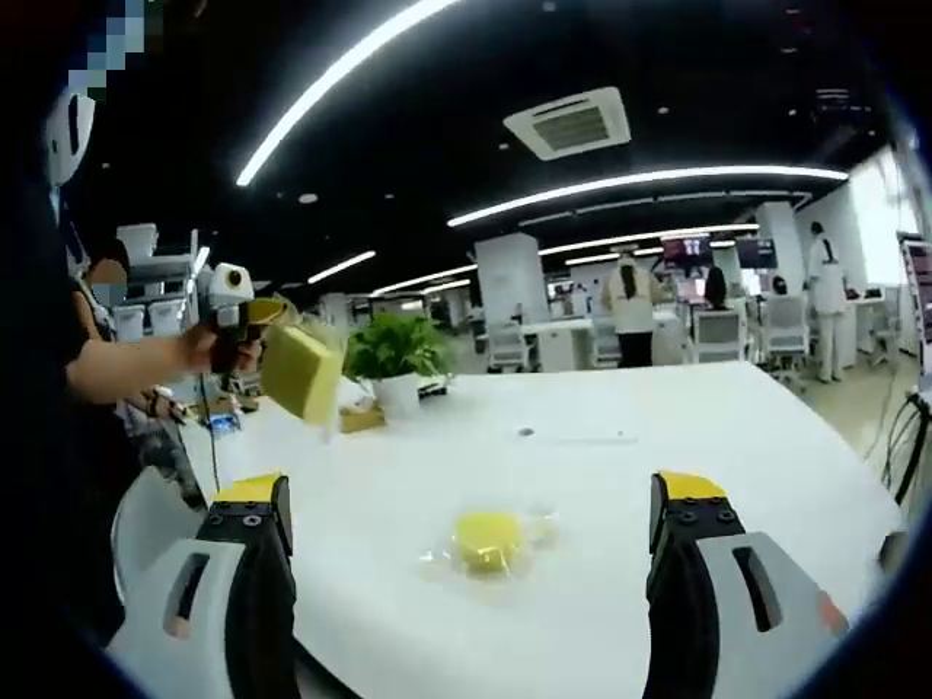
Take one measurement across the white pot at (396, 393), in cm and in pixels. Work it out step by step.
Actual size ≈ 12.6 cm
Edges: (377, 401), (417, 394)
Size in the image = √((417 − 377)² + (401 − 394)²) = 41 px
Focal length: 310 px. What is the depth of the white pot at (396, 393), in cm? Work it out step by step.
Depth = focal length × actual size / size in the image = 310 × 12.6 / 41 = 95.3 cm
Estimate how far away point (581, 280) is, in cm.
600.7
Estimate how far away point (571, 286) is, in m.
6.037
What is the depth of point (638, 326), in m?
2.430
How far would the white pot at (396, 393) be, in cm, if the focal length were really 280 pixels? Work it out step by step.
Depth = focal length × actual size / size in the image = 280 × 12.6 / 41 = 86.0 cm
